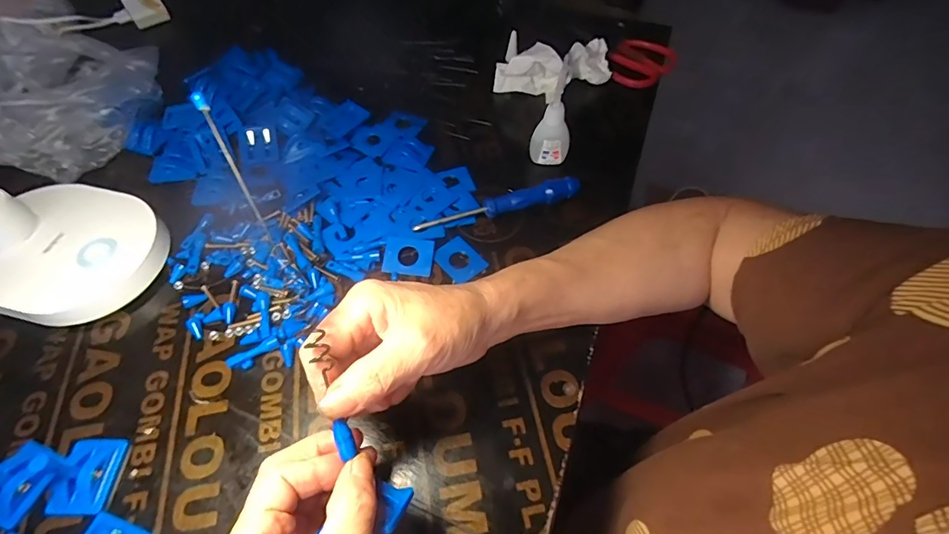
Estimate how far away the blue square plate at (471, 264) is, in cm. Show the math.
Opposite edges: (444, 244), (474, 278)
True span parallel to the image plane ≈ 3.8 cm
Apparent span = √((474 − 444)² + (278 − 244)²) = 45 px
Focal length ≈ 460 px
Distance from the camera = focal length × true span / apparent span = 460 × 3.8 / 45 = 38.8 cm
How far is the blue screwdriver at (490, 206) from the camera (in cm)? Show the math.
Opposite edges: (415, 231), (579, 180)
True span parallel to the image plane ≈ 15.2 cm
Apparent span = √((579 − 415)² + (231 − 180)²) = 172 px
Distance from the camera = focal length × true span / apparent span = 460 × 15.2 / 172 = 40.7 cm
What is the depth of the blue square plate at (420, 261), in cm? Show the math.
Opposite edges: (383, 258), (433, 257)
True span parallel to the image plane ≈ 4.2 cm
Apparent span = √((433 − 383)² + (258 − 257)²) = 50 px
Distance from the camera = focal length × true span / apparent span = 460 × 4.2 / 50 = 38.6 cm
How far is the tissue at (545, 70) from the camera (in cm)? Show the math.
Opposite edges: (494, 80), (612, 73)
True span parallel to the image plane ≈ 12.5 cm
Apparent span = √((612 − 494)² + (80 − 73)²) = 118 px
Distance from the camera = focal length × true span / apparent span = 460 × 12.5 / 118 = 48.7 cm
